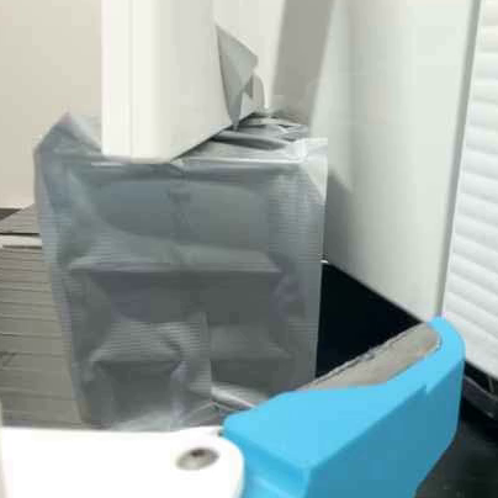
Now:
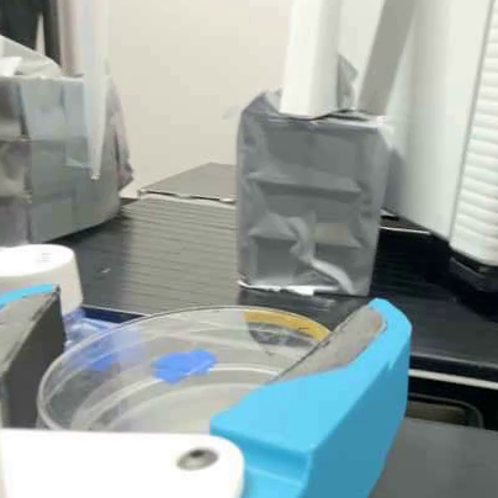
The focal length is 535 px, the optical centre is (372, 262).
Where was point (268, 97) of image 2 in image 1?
[80, 126]
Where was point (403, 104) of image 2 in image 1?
[339, 103]
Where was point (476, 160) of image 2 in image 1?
[477, 210]
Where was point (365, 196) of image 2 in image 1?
[289, 279]
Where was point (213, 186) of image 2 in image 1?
hidden
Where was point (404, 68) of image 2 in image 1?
[335, 45]
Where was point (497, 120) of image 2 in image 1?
out of view
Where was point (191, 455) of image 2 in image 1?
on the gripper
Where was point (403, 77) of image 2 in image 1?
[335, 59]
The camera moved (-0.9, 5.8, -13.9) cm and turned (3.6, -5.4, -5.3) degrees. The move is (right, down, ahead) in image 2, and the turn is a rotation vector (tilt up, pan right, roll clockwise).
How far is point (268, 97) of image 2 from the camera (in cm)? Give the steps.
In image 1: (80, 126)
Lens distortion: small
With the camera's turn undone = (80, 126) rotated by (-3.6, 5.4, 5.3) degrees = (157, 144)
Shift in x = 157 - 268 = -111 px
Pixels from centre = 157 - 372 = -215 px
Depth = (focal length · move right - pixels from centre · move ahead) / shift = (535 · (-0.9) - (-215) · (-13.9)) / (-111) = (-481.5 - 2988.5) / (-111) = -3470 / (-111) = 31.3 cm
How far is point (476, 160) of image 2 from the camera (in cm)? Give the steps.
In image 1: (477, 210)
Lens distortion: small
With the camera's turn undone = (477, 210) rotated by (-3.6, 5.4, 5.3) degrees = (533, 255)
Shift in y = 255 - 160 = 95 px
Pixels from centre = 255 - 262 = -7 px
Depth = (focal length · move down - pixels from centre · move ahead) / shift = (535 · 5.8 - (-7) · (-13.9)) / 95 = (3103 - 97.3) / 95 = 3005.7 / 95 = 31.6 cm
